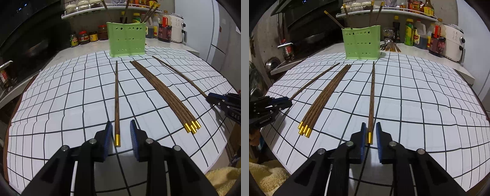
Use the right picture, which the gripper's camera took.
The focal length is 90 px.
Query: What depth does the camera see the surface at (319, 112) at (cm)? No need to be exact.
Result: 15 centimetres
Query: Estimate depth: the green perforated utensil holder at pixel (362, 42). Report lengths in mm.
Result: 287 millimetres
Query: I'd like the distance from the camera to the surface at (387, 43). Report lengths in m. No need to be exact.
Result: 0.55 metres
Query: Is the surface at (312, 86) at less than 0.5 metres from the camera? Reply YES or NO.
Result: YES
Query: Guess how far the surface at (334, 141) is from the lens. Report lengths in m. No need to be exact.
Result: 0.12 metres
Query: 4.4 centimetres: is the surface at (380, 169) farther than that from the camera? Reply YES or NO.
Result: YES
